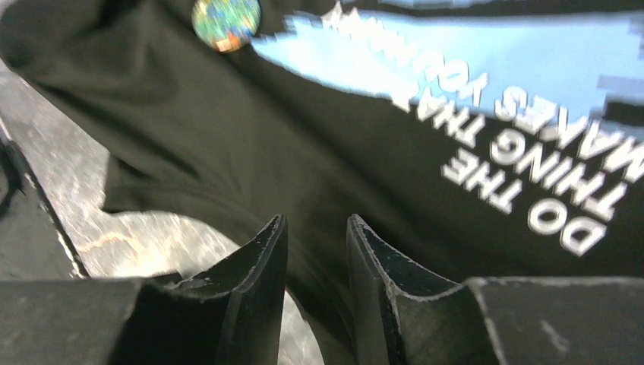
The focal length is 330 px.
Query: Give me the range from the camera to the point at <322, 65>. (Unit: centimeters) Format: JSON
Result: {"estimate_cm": 17.3}
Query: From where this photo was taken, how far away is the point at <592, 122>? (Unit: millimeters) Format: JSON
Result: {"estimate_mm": 125}
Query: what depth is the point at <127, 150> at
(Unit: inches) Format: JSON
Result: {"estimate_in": 7.9}
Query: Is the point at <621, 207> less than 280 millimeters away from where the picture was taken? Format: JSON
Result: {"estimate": true}
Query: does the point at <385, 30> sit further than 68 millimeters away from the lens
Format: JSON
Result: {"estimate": true}
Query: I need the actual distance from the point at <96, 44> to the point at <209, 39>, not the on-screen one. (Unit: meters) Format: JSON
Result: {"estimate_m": 0.076}
